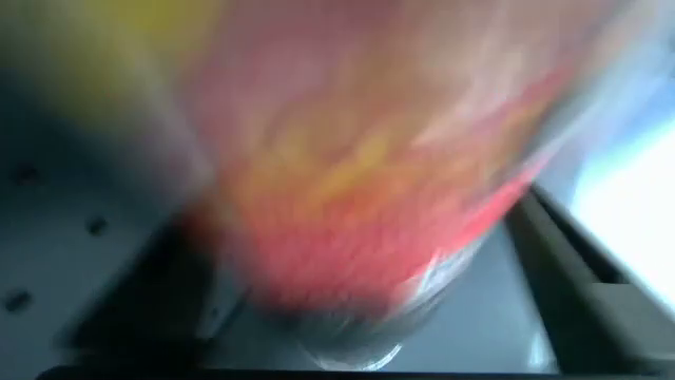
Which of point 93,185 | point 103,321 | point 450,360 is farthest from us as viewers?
point 450,360

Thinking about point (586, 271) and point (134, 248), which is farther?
point (134, 248)

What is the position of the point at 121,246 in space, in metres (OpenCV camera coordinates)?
(-0.068, 0.016, 0.108)

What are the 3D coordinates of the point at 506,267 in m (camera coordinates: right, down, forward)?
(0.102, 0.044, 0.207)

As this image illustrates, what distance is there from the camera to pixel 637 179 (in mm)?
241

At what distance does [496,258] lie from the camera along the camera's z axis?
21.0 cm

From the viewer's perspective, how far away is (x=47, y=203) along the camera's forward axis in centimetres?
8.4

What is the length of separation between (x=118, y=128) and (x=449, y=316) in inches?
6.99

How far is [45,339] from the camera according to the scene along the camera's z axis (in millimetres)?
99

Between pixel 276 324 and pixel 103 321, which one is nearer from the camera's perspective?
pixel 103 321

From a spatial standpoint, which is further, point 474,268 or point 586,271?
point 474,268

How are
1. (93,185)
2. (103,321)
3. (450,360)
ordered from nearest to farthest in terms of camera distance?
(103,321), (93,185), (450,360)

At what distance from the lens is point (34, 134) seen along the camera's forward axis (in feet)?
0.249

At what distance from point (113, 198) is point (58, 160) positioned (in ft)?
0.063

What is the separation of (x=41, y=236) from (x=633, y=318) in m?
0.137

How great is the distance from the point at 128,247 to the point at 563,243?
128 mm

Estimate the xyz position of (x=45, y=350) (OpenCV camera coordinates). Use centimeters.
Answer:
(-8.6, 4.6, 10.1)

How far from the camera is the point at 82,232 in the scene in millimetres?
95

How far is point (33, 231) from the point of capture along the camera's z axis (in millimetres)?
84

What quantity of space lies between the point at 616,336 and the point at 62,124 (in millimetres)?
130

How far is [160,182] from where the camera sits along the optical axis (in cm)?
11.1

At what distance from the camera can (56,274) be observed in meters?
0.093

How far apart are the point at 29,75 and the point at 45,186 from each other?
1.01 inches
